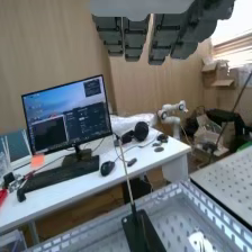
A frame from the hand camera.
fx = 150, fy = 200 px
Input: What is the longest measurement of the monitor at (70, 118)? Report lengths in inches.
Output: about 20.5 inches
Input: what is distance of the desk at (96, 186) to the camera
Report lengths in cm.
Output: about 72.0 centimeters
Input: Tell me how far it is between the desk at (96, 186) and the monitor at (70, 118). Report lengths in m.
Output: about 0.448 meters
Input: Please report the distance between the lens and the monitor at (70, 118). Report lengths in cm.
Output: about 101.3 centimeters
